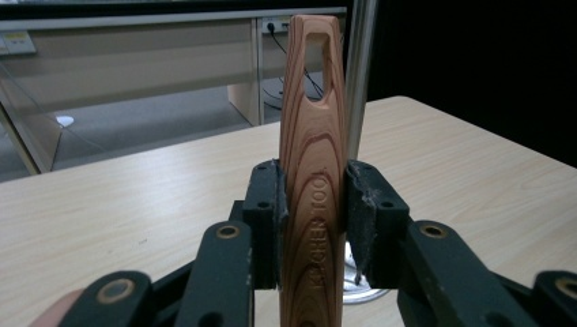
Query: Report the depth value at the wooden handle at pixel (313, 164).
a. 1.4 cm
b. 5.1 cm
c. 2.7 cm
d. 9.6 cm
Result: d. 9.6 cm
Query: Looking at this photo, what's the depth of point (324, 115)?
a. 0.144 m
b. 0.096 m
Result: b. 0.096 m
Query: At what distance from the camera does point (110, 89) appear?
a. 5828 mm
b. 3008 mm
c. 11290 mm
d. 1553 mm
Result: d. 1553 mm
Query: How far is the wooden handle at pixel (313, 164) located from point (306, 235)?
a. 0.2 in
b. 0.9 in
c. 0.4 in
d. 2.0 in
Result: b. 0.9 in
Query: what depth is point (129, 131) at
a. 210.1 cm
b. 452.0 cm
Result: a. 210.1 cm
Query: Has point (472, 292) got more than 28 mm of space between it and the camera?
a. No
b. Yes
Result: b. Yes
